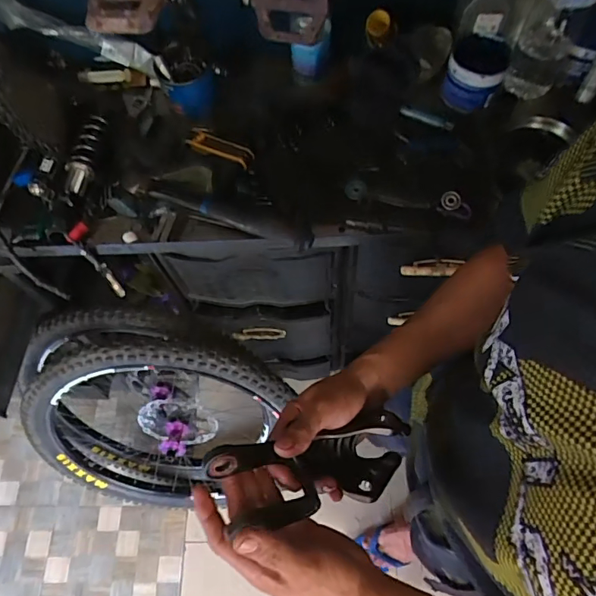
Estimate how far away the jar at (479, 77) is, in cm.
84.2
